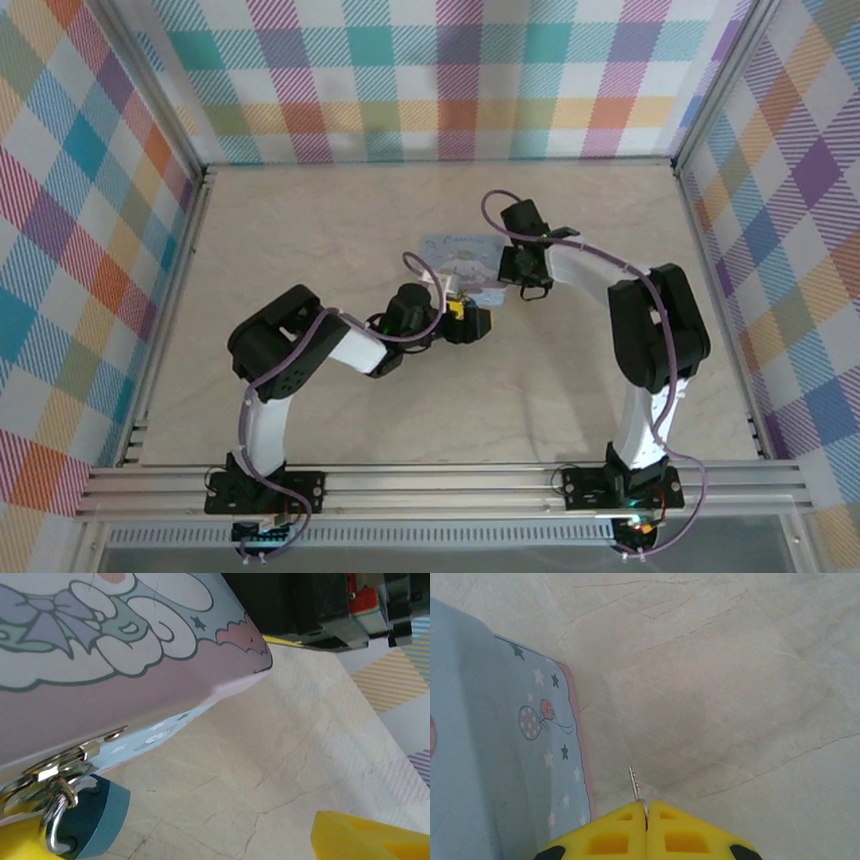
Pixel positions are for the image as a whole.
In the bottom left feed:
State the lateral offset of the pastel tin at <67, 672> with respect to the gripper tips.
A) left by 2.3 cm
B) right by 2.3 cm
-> A)
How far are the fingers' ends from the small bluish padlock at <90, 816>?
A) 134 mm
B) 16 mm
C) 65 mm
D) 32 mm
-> D)
